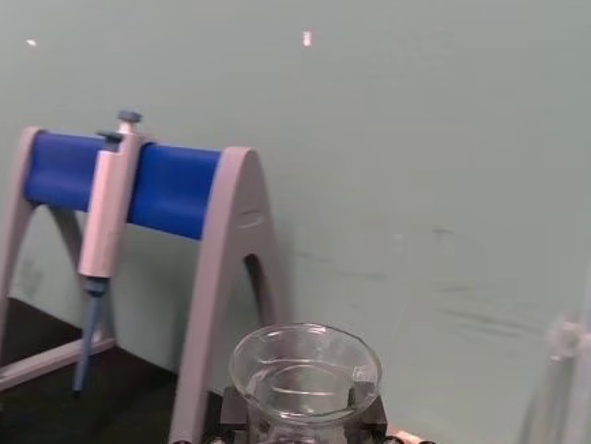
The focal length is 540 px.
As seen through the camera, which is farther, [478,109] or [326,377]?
[478,109]

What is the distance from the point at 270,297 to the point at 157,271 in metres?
0.210

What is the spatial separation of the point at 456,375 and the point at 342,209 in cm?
15.9

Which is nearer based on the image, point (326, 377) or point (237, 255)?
point (326, 377)

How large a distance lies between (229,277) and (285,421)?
25.7 cm

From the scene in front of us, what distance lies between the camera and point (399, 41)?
0.401m

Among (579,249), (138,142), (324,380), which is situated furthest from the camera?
(138,142)

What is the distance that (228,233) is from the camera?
38.3 cm

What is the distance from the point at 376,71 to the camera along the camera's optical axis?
415mm

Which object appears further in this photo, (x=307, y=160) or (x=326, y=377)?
(x=307, y=160)

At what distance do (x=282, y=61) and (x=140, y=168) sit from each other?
0.151 metres

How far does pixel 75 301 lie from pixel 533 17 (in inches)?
24.76

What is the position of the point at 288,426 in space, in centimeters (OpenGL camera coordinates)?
(-0.2, -5.4, -14.0)

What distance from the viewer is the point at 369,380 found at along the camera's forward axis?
0.154m

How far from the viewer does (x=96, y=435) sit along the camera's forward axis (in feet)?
1.588

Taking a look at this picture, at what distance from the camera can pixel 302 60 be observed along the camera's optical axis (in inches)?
17.75

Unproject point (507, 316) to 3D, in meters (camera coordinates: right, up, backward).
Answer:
(0.150, -0.068, -0.385)

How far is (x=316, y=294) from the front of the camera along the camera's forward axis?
0.481 m

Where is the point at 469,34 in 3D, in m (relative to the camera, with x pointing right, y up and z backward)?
(0.118, 0.127, -0.371)

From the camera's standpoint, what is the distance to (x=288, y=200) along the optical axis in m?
0.483

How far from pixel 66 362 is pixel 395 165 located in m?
0.444

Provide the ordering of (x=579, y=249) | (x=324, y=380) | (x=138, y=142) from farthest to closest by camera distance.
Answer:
(x=138, y=142) → (x=579, y=249) → (x=324, y=380)

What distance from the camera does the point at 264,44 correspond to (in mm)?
471
